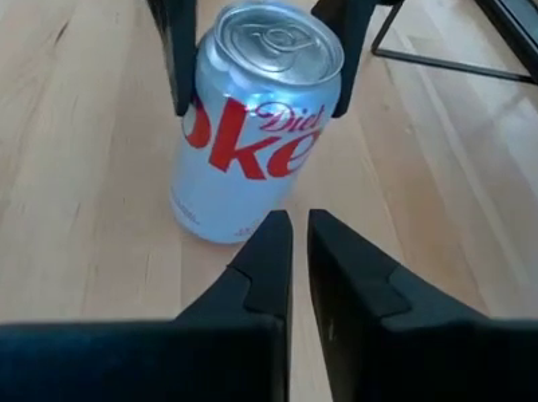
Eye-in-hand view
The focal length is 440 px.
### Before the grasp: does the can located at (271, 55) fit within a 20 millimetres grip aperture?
nope

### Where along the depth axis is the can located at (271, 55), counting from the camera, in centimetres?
17 centimetres

